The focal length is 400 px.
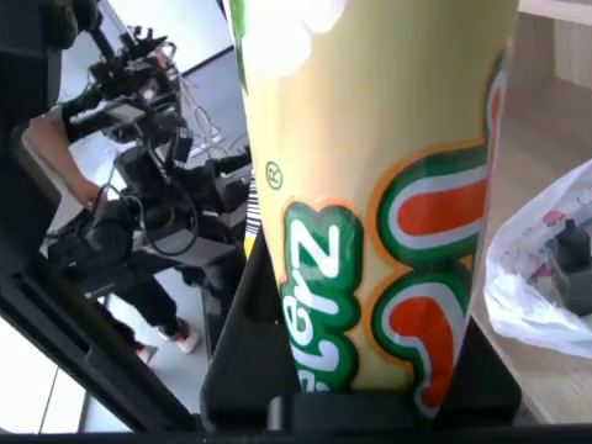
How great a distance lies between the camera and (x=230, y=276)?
715mm

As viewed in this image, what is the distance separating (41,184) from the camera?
27.7cm

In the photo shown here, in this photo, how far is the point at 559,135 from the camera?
74.3cm

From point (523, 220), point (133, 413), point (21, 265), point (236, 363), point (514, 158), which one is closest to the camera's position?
point (236, 363)

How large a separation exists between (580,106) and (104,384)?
0.903 m

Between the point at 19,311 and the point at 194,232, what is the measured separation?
0.354 metres

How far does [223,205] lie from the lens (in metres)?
0.684

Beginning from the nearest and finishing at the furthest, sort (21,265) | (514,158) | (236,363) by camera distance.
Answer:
(236,363), (21,265), (514,158)

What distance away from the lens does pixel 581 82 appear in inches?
31.29

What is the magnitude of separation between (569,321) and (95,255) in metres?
0.666

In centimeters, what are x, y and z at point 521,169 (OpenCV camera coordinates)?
(41.5, -9.7, 74.1)

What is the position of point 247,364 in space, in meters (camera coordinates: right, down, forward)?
(-0.009, 0.026, 0.074)

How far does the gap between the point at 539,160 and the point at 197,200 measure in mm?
616

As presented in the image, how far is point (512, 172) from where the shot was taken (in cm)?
74.4

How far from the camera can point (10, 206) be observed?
260 millimetres

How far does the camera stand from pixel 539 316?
47.0cm

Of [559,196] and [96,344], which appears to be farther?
[559,196]

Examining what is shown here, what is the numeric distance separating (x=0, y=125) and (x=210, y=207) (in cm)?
44.4

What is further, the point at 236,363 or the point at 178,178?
the point at 178,178

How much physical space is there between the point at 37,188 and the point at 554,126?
0.847 meters

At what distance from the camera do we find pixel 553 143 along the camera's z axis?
73.9cm

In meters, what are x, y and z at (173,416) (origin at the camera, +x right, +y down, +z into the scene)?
(-0.128, 0.203, 0.418)
